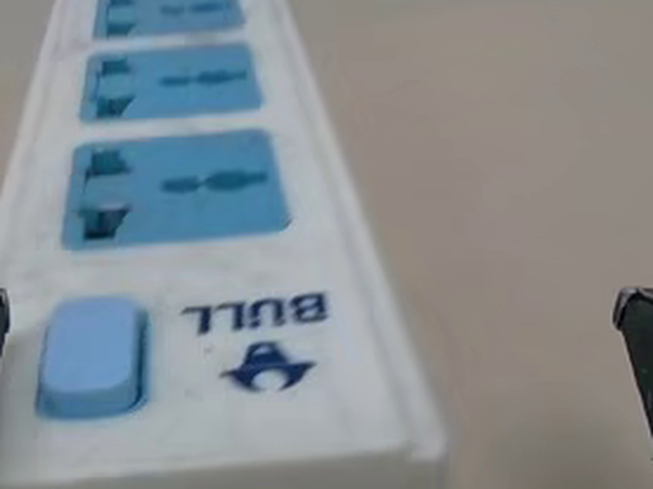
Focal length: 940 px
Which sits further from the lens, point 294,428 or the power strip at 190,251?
the power strip at 190,251
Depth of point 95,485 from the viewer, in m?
approx. 0.095 m
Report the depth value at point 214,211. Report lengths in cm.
approx. 14.0 cm
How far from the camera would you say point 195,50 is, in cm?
approx. 19.1 cm
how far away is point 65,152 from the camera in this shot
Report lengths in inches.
approx. 6.1 in
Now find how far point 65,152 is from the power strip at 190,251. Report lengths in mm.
approx. 39 mm
